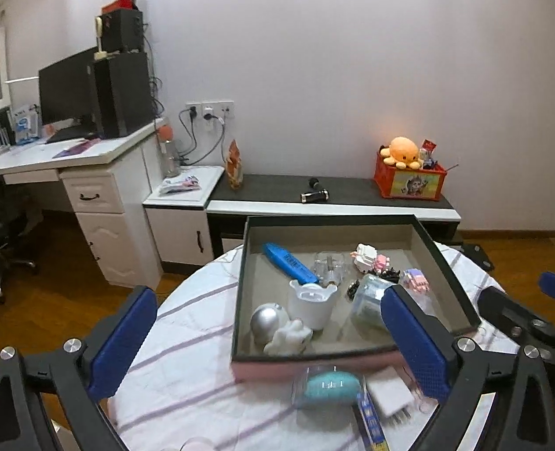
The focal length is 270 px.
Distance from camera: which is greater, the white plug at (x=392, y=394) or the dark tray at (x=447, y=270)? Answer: The dark tray, it's more distant.
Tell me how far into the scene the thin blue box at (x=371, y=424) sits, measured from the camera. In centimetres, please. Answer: It's about 19.4 centimetres away.
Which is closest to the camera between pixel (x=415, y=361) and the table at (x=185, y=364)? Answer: Pixel (x=415, y=361) is closest.
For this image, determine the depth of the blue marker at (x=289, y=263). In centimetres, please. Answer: That's 38.0 centimetres.
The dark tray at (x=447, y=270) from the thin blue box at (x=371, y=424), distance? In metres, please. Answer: That's roughly 0.222 metres.
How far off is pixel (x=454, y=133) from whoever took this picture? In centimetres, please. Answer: It's 119.1 centimetres away.
